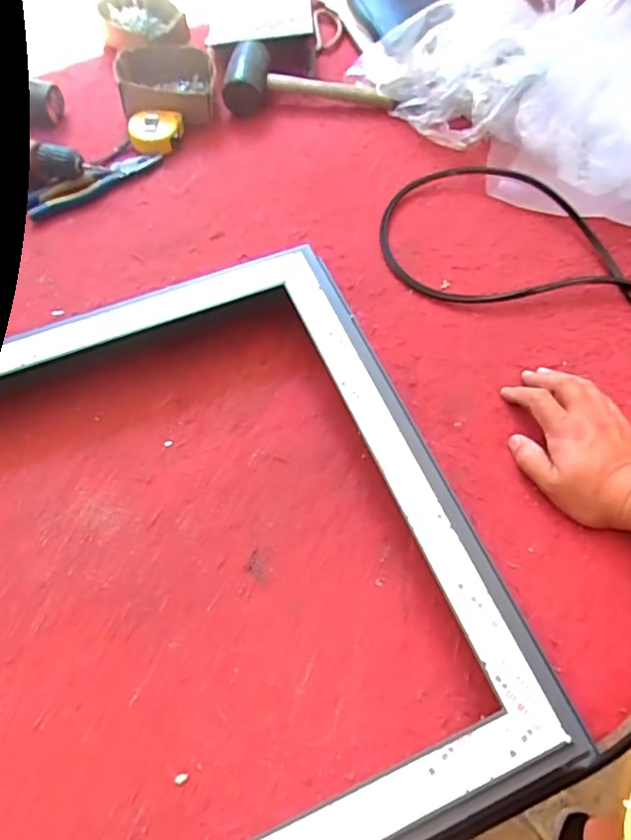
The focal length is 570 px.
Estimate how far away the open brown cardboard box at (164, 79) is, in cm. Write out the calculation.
Edge pixels: (116, 83), (215, 83)
Real span ~ 14.8 cm
Span in pixels = 215 - 116 = 99 px
Depth = focal length * real span / span in pixels = 570 * 14.8 / 99 = 85.2 cm
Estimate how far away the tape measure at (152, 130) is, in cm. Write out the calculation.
Edge pixels: (127, 132), (183, 132)
Real span ~ 7.9 cm
Span in pixels = 183 - 127 = 56 px
Depth = focal length * real span / span in pixels = 570 * 7.9 / 56 = 80.4 cm
